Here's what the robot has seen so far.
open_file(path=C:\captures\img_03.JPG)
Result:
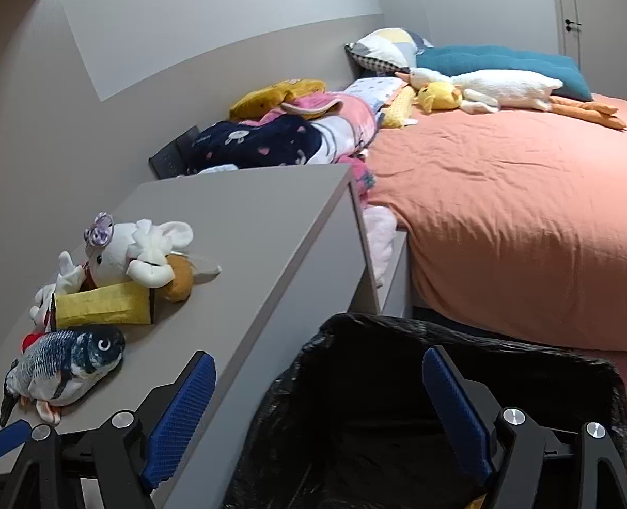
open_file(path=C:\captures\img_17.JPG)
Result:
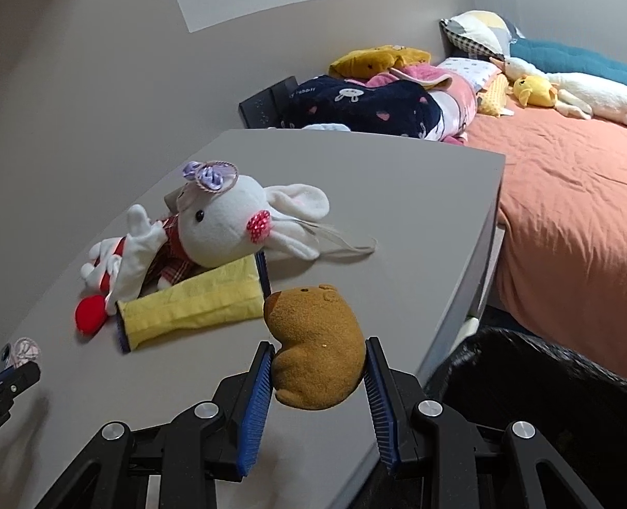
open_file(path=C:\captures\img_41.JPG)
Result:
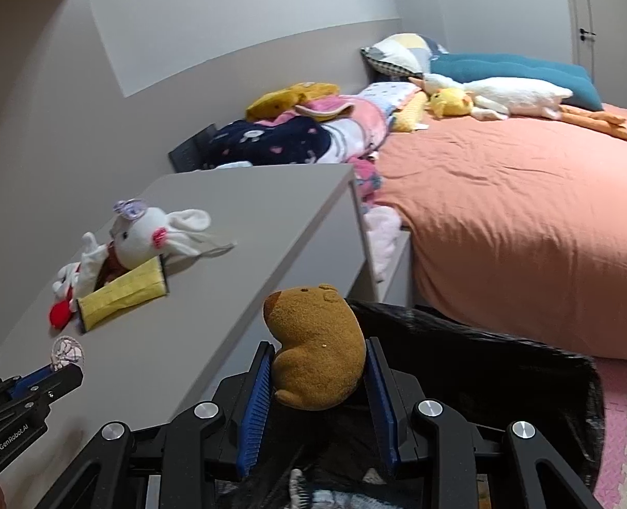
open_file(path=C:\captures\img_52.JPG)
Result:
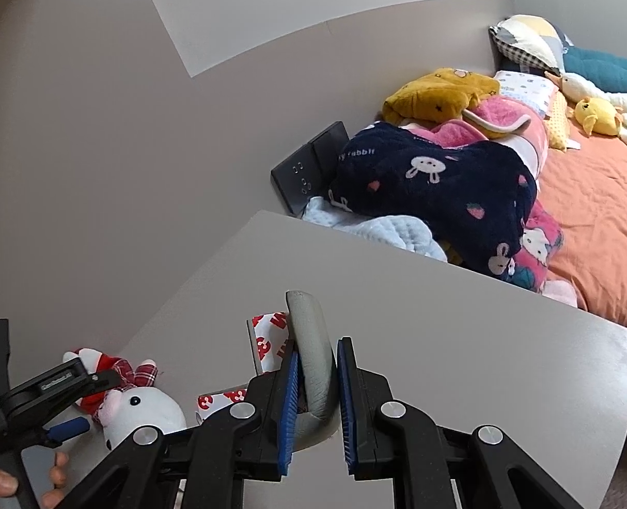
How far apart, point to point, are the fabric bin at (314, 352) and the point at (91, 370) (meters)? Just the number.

0.330

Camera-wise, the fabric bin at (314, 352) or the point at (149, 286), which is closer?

fabric bin at (314, 352)

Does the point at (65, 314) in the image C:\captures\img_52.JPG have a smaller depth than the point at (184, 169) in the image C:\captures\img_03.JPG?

yes

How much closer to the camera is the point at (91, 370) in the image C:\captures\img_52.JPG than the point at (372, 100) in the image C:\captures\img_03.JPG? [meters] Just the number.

0.882

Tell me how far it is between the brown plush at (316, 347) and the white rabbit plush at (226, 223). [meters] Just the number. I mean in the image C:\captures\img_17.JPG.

0.156

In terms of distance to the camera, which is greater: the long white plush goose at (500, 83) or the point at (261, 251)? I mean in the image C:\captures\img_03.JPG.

long white plush goose at (500, 83)

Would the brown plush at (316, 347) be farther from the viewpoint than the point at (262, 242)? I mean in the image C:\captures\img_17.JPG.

no

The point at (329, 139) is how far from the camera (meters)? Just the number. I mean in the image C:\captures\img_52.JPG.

0.503

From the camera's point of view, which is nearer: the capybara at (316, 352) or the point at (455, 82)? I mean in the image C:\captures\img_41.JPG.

capybara at (316, 352)

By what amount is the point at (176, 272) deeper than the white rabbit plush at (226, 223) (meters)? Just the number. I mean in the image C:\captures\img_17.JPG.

0.040

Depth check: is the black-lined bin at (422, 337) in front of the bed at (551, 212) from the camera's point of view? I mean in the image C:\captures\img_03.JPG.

yes

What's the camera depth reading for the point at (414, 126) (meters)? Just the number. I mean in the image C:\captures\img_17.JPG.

0.477

